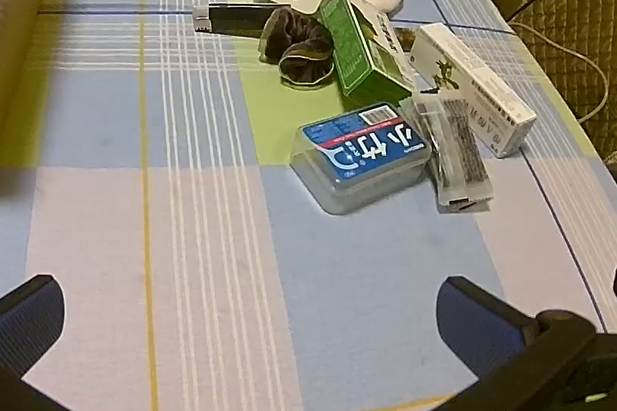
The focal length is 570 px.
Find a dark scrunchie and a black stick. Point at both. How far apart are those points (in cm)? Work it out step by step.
Dark scrunchie: pixel (297, 43), depth ≈ 44.7 cm
Black stick: pixel (233, 14), depth ≈ 47.0 cm
Difference across the image ≈ 5.9 cm
Depth difference = 47.0 - 44.7 = 2.3 cm
Distance = √(difference across the image² + depth difference²) = √(5.9² + 2.3²) = 6.3 cm
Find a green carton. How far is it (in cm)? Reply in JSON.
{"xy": [359, 43], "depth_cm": 41.7}
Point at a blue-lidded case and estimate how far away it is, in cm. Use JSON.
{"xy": [362, 154], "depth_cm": 36.0}
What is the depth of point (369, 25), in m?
0.446
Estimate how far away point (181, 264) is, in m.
0.322
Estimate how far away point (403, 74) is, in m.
0.425
